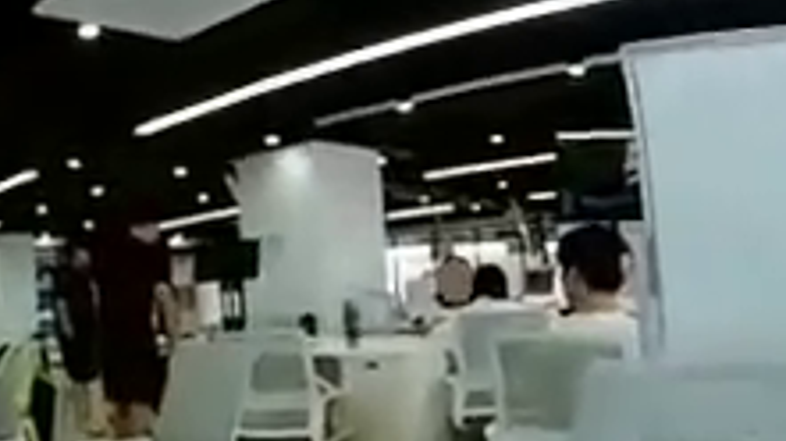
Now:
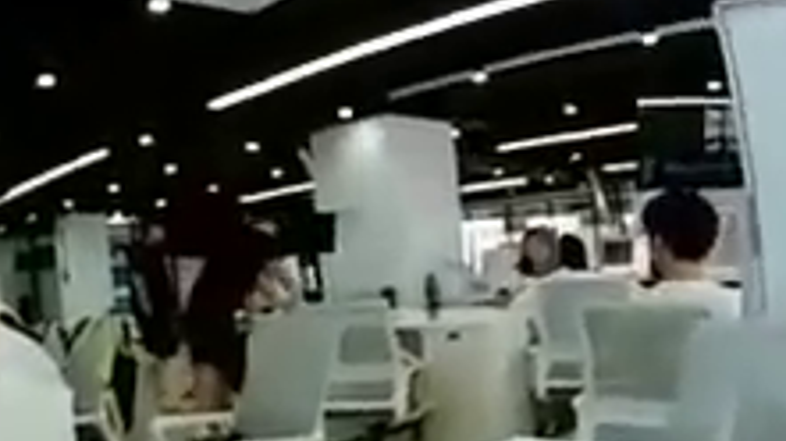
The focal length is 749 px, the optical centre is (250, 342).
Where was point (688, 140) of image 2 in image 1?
[605, 174]
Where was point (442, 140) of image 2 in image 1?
[369, 167]
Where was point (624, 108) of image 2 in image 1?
[547, 138]
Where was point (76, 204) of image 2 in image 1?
[4, 225]
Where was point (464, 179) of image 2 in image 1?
[389, 206]
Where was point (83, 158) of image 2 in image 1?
[12, 179]
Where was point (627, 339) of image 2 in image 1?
[540, 371]
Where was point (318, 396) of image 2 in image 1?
[231, 424]
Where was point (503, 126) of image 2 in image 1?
[429, 154]
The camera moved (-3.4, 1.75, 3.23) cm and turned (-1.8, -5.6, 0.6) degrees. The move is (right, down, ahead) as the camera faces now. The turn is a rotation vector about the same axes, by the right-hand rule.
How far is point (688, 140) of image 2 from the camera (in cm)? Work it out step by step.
Same point in image 1: (605, 174)
Lens distortion: too large to triangulate
Estimated depth ≈ 242.8 cm
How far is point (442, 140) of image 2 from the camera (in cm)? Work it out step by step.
Same point in image 1: (369, 167)
Lens distortion: too large to triangulate
Estimated depth ≈ 494.6 cm
